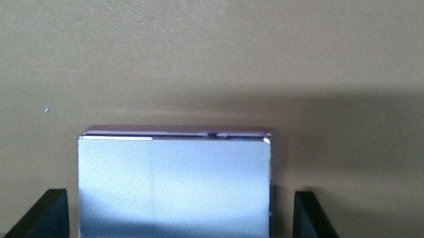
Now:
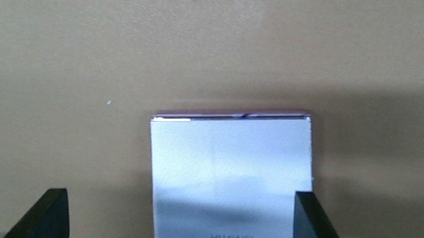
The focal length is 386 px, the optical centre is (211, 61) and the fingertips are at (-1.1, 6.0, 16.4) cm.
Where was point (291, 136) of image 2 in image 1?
[246, 160]
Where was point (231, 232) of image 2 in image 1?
out of view
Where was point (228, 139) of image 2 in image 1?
[171, 163]
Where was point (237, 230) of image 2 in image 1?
out of view
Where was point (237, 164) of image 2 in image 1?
[183, 191]
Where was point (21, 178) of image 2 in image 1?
out of view
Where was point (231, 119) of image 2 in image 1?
[176, 138]
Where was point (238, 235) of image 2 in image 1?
out of view
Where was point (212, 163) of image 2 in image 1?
[151, 189]
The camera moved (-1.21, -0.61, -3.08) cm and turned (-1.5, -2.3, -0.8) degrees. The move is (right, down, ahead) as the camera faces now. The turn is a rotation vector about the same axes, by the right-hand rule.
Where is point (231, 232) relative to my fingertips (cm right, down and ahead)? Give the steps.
Match in image 1: out of view, so can't triangulate
Depth by eye ≈ 17.2 cm
Right of the camera = (x - centre x) · depth / focal length = (231 - 211) · 17.2 / 386 = 0.9 cm
Down from the camera = (y - centre y) · depth / focal length = (232 - 61) · 17.2 / 386 = 7.6 cm
From the fingertips = (right, down, depth) - fingertips = (0.9, 7.6, 17.2) - (-1.1, 6.0, 16.4) = (2.0, 1.6, 0.8) cm
If I closed now, would that point be between the fingertips? no
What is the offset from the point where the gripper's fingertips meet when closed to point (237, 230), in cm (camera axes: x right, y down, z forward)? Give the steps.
Match in image 1: out of view, so can't triangulate
Depth by eye ≈ 17.2 cm
Right of the camera = (x - centre x) · depth / focal length = (237 - 211) · 17.2 / 386 = 1.2 cm
Down from the camera = (y - centre y) · depth / focal length = (230 - 61) · 17.2 / 386 = 7.5 cm
From the fingertips = (right, down, depth) - fingertips = (1.2, 7.5, 17.2) - (-1.1, 6.0, 16.4) = (2.3, 1.5, 0.8) cm
If I closed now, would that point be between the fingertips? maybe
